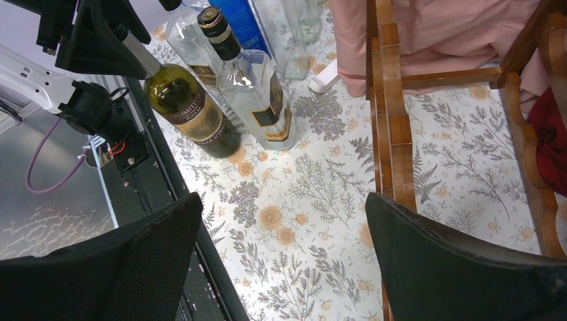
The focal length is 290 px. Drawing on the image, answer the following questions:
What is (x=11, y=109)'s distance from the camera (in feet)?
2.46

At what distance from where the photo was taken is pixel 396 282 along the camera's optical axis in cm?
11.1

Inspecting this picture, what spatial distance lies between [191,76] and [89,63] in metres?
0.13

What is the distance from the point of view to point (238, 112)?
417 millimetres

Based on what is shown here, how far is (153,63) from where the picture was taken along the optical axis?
358 mm

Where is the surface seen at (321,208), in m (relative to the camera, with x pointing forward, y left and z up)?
(0.480, -0.058, -0.074)

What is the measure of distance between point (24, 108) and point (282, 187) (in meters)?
0.76

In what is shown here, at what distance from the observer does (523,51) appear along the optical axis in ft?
1.33

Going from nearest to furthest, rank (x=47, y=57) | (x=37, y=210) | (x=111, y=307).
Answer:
(x=111, y=307), (x=37, y=210), (x=47, y=57)

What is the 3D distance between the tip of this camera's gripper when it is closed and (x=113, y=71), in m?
0.29

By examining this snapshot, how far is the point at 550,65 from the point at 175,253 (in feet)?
1.50

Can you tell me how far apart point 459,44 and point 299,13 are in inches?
12.25

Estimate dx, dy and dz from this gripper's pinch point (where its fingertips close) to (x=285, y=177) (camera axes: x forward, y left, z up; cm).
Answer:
(36.7, 0.1, -0.6)

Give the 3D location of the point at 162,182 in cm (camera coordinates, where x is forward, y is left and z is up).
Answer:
(57.4, 24.7, -3.7)

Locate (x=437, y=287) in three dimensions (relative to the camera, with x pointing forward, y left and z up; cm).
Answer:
(8.2, -4.3, -3.5)

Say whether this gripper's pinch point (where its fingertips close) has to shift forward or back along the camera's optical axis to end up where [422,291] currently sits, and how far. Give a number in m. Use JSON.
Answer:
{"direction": "back", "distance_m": 0.059}

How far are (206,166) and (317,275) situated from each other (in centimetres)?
29.0

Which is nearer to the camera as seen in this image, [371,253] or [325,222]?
[371,253]

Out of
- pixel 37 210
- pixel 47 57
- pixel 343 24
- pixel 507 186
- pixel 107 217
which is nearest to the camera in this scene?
pixel 343 24

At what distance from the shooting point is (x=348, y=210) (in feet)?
1.54

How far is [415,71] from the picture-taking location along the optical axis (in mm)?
495

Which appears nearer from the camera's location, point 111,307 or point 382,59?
point 111,307

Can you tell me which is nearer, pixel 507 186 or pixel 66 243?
pixel 507 186

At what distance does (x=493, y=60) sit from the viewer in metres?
0.47

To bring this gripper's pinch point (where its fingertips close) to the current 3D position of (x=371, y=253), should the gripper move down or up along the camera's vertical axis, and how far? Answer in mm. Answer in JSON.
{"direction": "down", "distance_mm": 117}

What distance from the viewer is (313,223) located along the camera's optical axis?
0.47 m

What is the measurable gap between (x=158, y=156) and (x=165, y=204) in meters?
0.11
